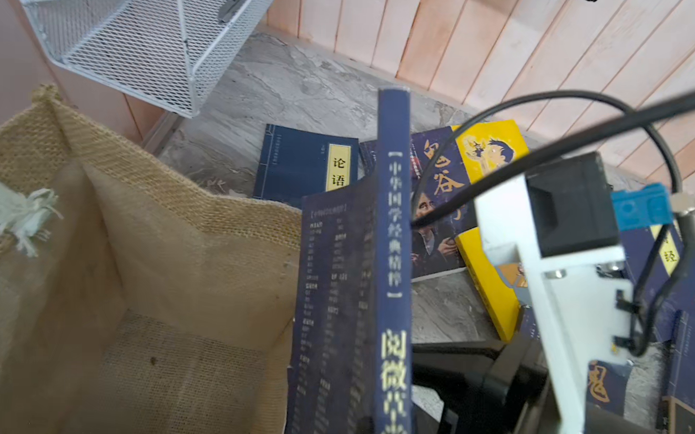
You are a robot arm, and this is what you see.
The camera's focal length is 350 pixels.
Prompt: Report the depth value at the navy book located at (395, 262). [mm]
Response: around 81 mm

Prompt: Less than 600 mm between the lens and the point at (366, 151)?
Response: yes

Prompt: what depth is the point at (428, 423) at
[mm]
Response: around 83 mm

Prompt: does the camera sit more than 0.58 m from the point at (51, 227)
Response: no

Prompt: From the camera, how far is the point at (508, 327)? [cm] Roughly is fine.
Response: around 40 cm

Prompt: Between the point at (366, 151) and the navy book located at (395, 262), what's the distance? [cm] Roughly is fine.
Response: around 44 cm

